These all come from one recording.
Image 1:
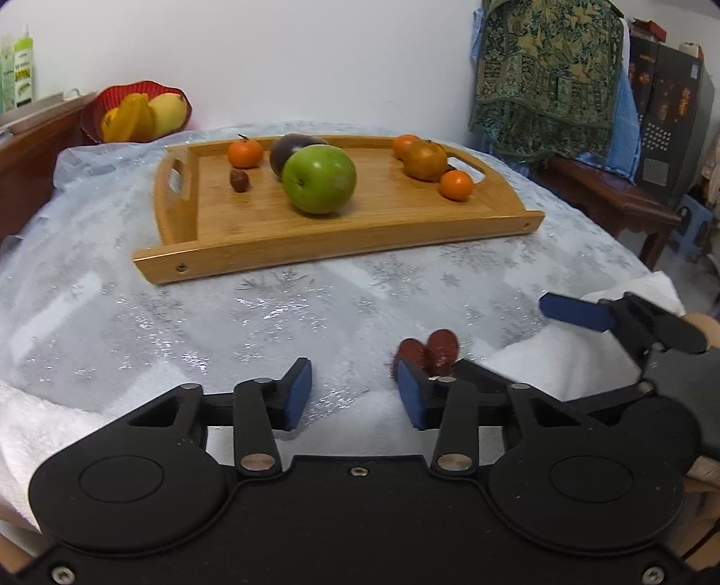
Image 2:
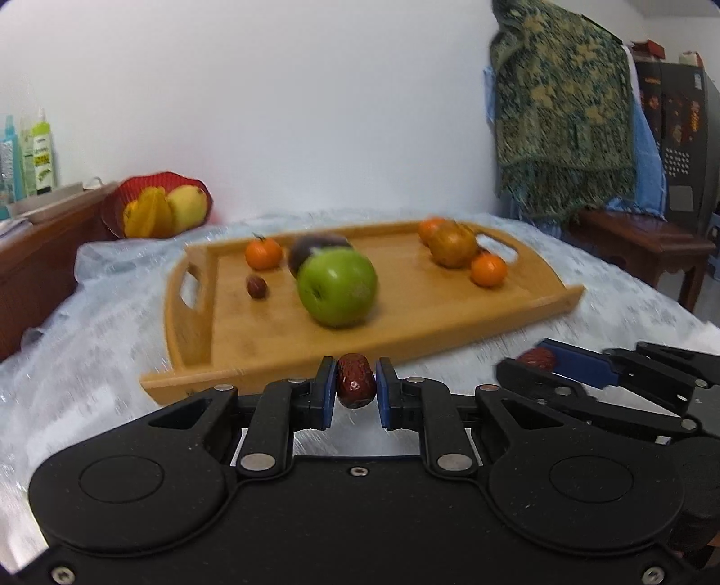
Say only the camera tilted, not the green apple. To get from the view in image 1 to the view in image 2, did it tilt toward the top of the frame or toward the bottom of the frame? Toward the top of the frame.
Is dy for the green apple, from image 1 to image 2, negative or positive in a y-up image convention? Negative.
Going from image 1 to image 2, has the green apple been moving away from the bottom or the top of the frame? The top.
